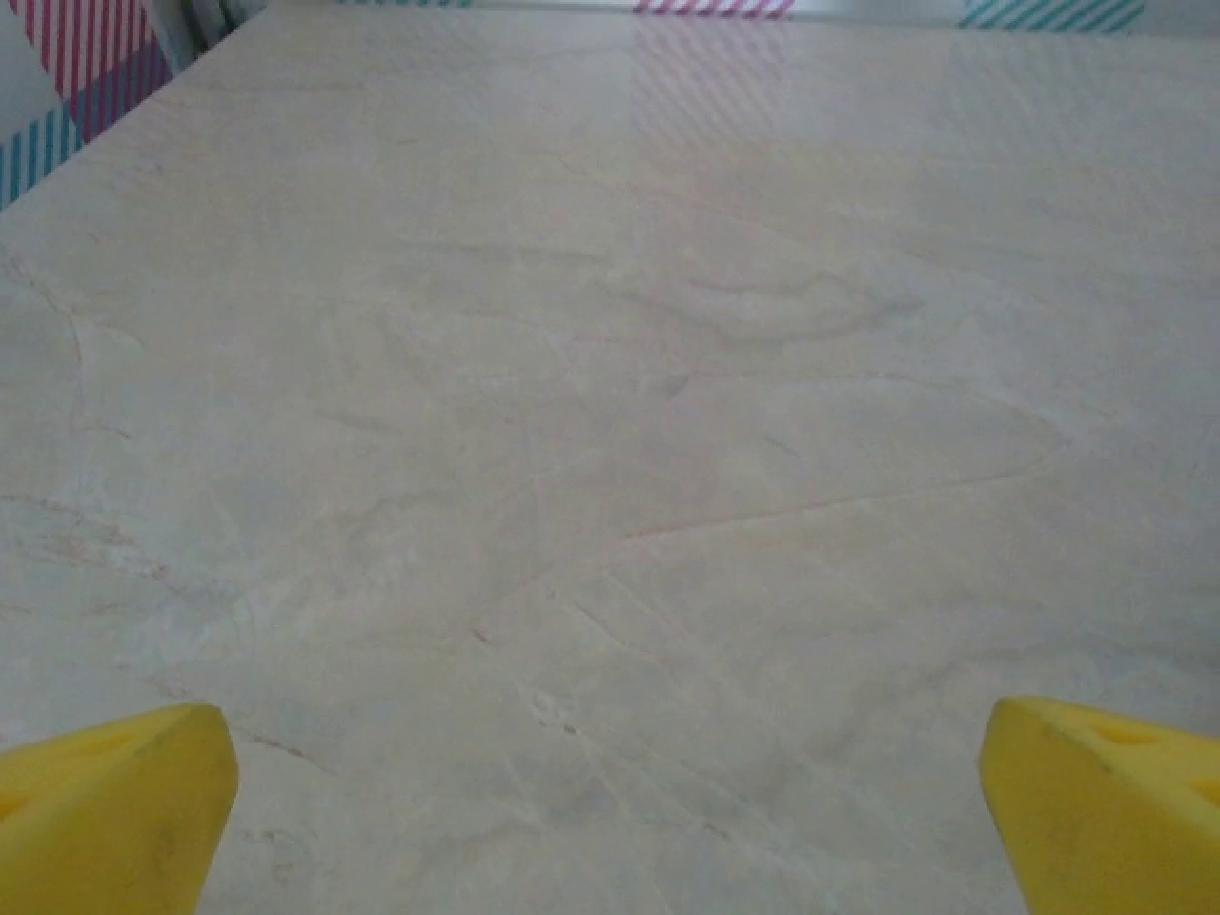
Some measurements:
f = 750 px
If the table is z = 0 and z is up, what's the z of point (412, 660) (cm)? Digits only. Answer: 0.0
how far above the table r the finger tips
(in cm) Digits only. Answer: 5.0
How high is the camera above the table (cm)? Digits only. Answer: 14.3
